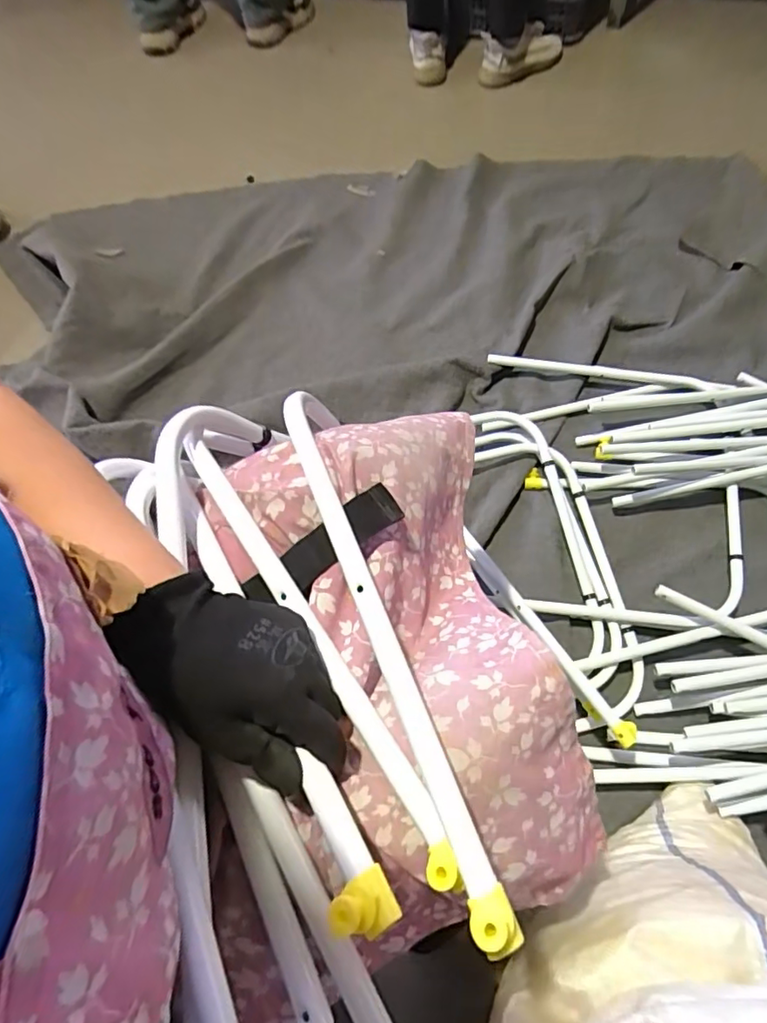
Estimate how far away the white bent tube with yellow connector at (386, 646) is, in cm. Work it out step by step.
Endpoints: (300, 391), (505, 959)
Actual size: about 40.1 cm
Size in the image = sqrt((505 - 300)^2 + (959 - 391)^2) = 604 px
Focal length: about 560 px
Depth = focal length * actual size / size in the image = 560 * 40.1 / 604 = 37.2 cm
